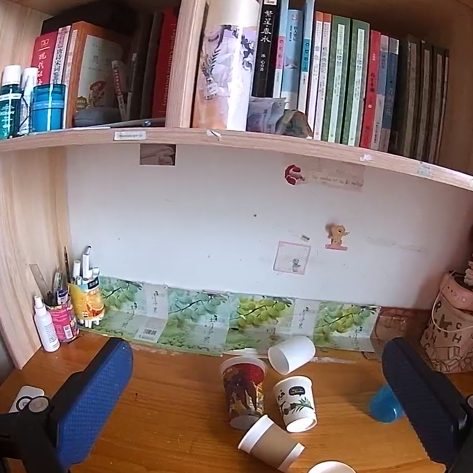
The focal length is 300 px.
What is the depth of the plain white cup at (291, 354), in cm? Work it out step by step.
Actual span: about 6.6 cm
Opposite edges: (283, 340), (300, 367)
Span in pixels = sqrt((300 - 283)^2 + (367 - 340)^2) = 32 px
Distance from the camera = focal length * actual span / span in pixels = 300 * 6.6 / 32 = 61.9 cm
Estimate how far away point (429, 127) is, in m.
0.39
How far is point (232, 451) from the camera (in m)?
0.40
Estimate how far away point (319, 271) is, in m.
0.66
